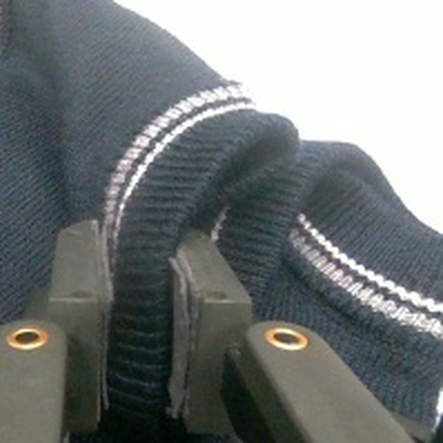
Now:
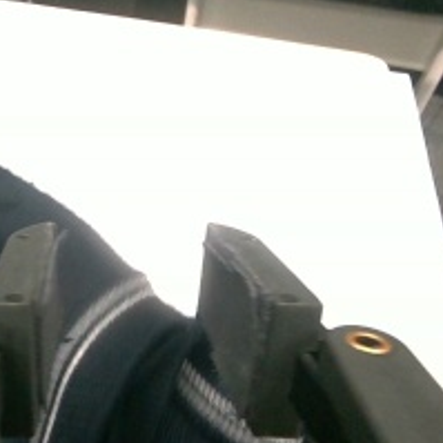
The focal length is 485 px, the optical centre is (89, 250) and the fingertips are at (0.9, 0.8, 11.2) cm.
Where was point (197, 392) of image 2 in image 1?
[314, 247]
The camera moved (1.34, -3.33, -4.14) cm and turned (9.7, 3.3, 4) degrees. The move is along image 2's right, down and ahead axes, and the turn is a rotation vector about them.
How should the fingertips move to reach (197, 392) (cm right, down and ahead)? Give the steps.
In image 1: (314, 247)
Lens distortion: small
Without the rotation = (314, 247) rotated by (-9.7, -3.3, -4) degrees = (285, 314)
Disparity in x = 285 - 197 = 88 px
Pixels from centre = 285 - 89 = 196 px
Depth = (focal length × move right - pixels from centre × move ahead) / disparity = (485 × 1.34 - 196 × (-4.14)) / 88 = (649.9 - (-811.44)) / 88 = 1461.34 / 88 = 16.6 cm
Right of the camera = (x - centre x) × depth / focal length = (197 - 89) × 16.6 / 485 = 3.7 cm
Down from the camera = (y - centre y) × depth / focal length = (392 - 250) × 16.6 / 485 = 4.9 cm
From the fingertips = (right, down, depth) - fingertips = (3.7, 4.9, 16.6) - (0.9, 0.8, 11.2) = (2.8, 4.1, 5.4) cm
Between the fingers? no
